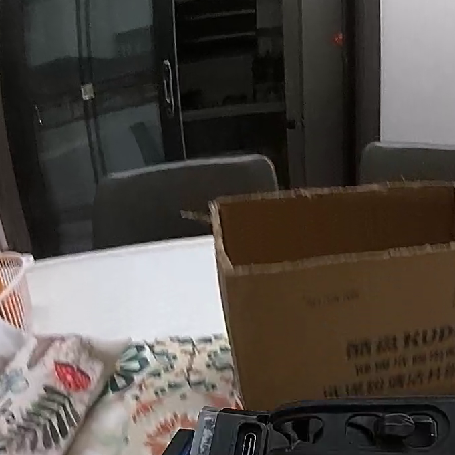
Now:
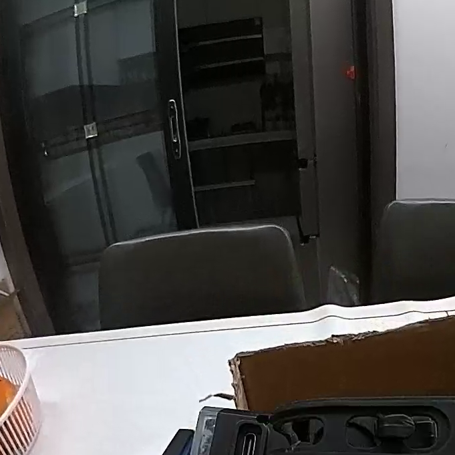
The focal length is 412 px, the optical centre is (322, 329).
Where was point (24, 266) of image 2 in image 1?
[17, 223]
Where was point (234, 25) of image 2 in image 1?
[228, 0]
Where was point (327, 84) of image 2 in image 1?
[315, 50]
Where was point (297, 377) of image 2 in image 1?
[268, 225]
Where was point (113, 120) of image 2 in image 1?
[110, 80]
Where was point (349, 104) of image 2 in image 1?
[337, 69]
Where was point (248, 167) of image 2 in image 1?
[238, 138]
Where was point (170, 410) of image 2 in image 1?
[154, 301]
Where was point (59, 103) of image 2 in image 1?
[57, 66]
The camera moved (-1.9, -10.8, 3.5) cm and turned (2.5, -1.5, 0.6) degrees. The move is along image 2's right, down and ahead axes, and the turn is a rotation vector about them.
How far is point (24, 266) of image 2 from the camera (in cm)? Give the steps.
In image 1: (17, 223)
Lens distortion: too large to triangulate
Depth ~ 137.3 cm
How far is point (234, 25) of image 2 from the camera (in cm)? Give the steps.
In image 1: (228, 0)
Lens distortion: too large to triangulate
Depth ~ 242.2 cm
